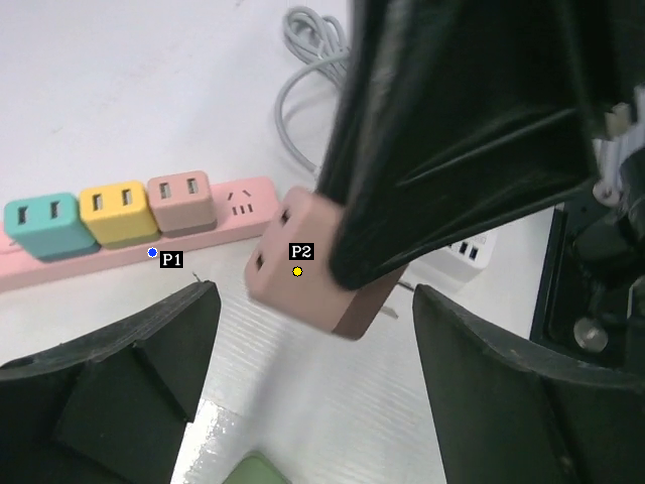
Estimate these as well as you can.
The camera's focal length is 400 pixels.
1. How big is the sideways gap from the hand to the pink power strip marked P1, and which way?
left 13.1 cm
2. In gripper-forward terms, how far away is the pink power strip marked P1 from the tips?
10.3 cm
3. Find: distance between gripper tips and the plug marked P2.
3.1 cm
